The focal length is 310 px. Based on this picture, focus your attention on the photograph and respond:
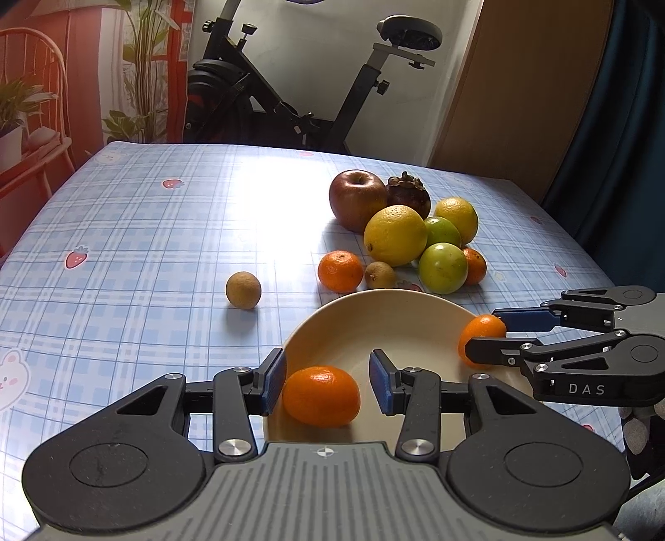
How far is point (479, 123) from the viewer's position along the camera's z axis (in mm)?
583

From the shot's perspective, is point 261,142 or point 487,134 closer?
point 487,134

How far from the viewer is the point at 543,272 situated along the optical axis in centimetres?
35.9

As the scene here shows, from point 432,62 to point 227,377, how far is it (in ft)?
3.394

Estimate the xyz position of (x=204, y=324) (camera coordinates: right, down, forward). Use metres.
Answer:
(-0.088, 0.030, 0.212)

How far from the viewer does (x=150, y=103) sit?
0.752m

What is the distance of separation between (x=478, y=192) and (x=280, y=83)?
3.456 feet

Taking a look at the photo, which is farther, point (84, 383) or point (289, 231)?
point (289, 231)

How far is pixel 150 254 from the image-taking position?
0.250m

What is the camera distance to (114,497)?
1.47 inches

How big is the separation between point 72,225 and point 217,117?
948 millimetres

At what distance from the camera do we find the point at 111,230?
26.1cm

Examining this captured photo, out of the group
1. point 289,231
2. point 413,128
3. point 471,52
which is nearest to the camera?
point 289,231

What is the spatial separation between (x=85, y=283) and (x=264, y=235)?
0.178 meters

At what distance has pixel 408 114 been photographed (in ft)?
3.706

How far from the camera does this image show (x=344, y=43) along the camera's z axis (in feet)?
3.215

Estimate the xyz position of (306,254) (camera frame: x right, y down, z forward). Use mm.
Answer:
(-17, -26, 289)

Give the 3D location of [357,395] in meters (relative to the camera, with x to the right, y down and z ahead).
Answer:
(0.017, 0.060, 0.159)

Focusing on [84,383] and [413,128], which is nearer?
[84,383]

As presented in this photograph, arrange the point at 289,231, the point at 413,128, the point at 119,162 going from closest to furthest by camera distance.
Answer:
the point at 289,231 < the point at 119,162 < the point at 413,128

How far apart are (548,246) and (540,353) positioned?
397 mm

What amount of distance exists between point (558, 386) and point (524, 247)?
1.135ft

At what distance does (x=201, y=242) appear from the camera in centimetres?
27.4
